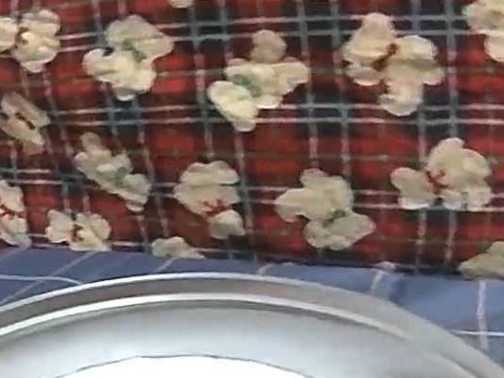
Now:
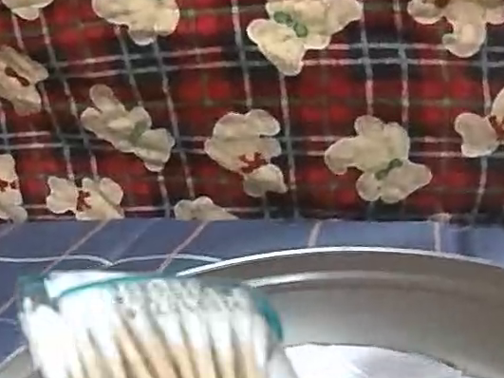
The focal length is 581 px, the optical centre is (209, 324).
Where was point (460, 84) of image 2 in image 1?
[397, 140]
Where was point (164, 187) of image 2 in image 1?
[143, 226]
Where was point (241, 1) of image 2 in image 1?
[206, 65]
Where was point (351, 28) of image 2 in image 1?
[300, 89]
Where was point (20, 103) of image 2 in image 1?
[27, 144]
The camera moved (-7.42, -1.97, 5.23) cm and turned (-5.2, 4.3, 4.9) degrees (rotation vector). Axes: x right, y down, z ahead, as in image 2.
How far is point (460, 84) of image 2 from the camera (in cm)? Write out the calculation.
In image 1: (397, 140)
Lens distortion: too large to triangulate
Estimated depth: about 34.3 cm
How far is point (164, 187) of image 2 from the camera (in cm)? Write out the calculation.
In image 1: (143, 226)
Lens distortion: small
Without the rotation = (143, 226) rotated by (5.2, -4.3, -4.9) degrees = (86, 177)
Disparity in x = 86 - 164 = -78 px
Pixels from centre = 86 - 209 = -123 px
Depth = (focal length * move right - pixels from centre * move ahead) / disparity = (581 * (-7.42) - (-123) * 5.23) / (-78) = (-4311.02 - (-643.29)) / (-78) = -3667.73 / (-78) = 47.0 cm
